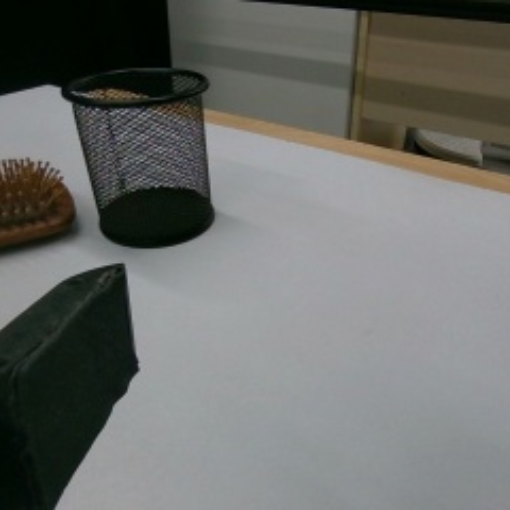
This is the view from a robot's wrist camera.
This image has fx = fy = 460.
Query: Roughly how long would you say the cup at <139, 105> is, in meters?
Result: ~0.126 meters
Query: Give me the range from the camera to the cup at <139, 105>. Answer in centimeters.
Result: ~26.0 centimeters
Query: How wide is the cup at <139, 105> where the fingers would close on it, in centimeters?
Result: ~7.6 centimeters
